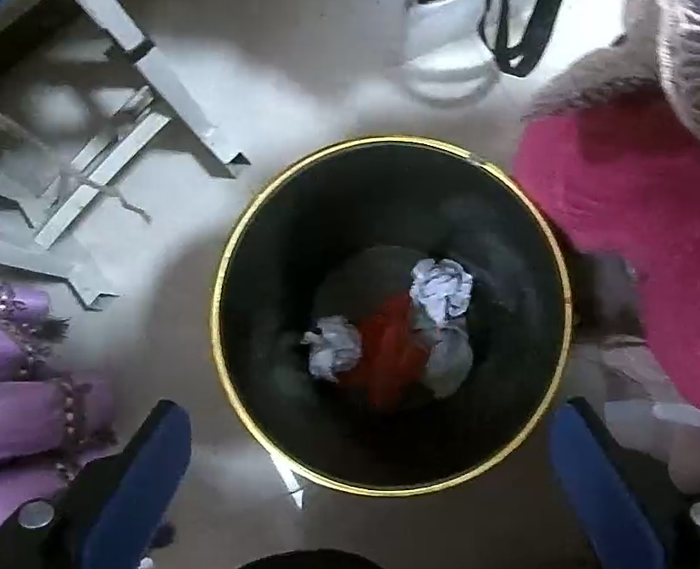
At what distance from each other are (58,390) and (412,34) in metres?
0.533

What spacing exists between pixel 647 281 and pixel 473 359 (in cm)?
25.7

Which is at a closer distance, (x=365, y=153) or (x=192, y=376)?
(x=365, y=153)

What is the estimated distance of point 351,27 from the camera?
638mm

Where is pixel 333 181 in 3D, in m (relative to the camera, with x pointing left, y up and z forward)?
(0.013, 0.079, 0.397)

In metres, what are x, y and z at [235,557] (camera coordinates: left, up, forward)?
(0.140, -0.330, 0.559)

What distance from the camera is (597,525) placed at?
8.5cm

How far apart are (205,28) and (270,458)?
22.70 inches

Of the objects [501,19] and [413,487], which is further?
[501,19]

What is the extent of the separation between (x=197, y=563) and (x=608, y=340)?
0.530m

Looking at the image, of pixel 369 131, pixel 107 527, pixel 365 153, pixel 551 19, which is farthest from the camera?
pixel 369 131

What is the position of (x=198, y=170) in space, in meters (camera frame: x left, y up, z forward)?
(0.190, 0.141, 0.624)

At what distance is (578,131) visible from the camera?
25.3 cm

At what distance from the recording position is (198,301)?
1.978 ft

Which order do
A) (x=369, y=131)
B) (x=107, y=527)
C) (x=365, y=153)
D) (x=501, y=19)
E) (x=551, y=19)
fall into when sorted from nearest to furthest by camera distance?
(x=107, y=527) → (x=365, y=153) → (x=501, y=19) → (x=551, y=19) → (x=369, y=131)

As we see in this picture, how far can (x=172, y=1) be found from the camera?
26.24 inches

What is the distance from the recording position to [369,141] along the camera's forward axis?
0.347 meters

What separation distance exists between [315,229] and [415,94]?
0.875ft

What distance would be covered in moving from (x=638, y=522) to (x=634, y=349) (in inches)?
10.68

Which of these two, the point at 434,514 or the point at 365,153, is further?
the point at 434,514

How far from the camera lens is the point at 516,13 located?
53.9 cm

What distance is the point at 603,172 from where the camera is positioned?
255 millimetres

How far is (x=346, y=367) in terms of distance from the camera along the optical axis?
1.737 feet
